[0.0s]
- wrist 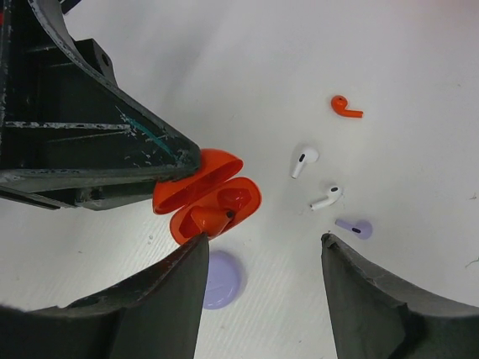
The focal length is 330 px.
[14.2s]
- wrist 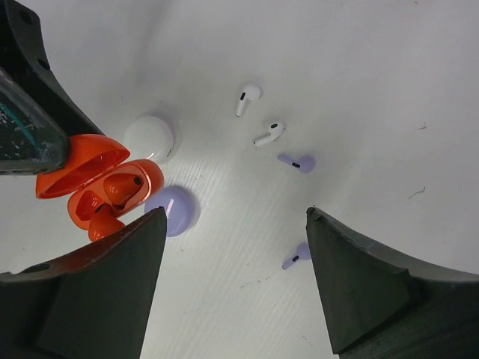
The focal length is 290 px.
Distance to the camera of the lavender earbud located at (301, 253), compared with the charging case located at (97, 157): farther.
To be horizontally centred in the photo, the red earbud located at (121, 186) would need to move right.
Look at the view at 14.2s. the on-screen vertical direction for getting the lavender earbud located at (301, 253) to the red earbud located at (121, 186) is up
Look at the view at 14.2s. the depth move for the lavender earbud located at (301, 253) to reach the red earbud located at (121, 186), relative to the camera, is closer
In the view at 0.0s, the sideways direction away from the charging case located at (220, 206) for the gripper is right.
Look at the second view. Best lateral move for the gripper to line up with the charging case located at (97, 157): left.
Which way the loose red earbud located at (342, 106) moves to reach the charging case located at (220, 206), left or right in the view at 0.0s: left.
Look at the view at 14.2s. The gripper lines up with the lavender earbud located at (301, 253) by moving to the right.
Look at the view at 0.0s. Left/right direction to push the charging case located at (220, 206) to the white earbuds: right.
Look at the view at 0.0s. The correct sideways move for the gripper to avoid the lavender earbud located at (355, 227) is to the left.
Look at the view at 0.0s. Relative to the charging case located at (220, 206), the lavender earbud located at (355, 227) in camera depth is farther.
